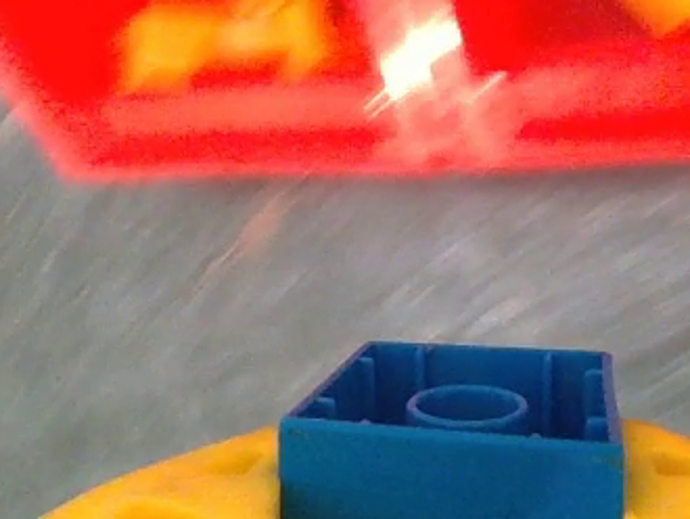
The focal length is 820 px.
Question: Looking at this photo, what's the depth of point column 523, row 61? Report lengths in centimetres.
Answer: ~17.4cm

Question: Looking at this photo, what's the depth of the blue brick located at column 452, row 471? Report lengths in centimetres.
Answer: ~7.1cm

Question: How far back from the lens is point column 678, row 277? Report lengths in centimetres.
Answer: ~19.9cm

Question: Tell me the distance from the camera to point column 605, row 335. Report lengths in centimetres.
Answer: ~20.7cm

Question: How far apart, point to point, are point column 661, row 342 and the blue brick located at column 452, row 471? Report lengths in centimetres.
Answer: ~14.7cm

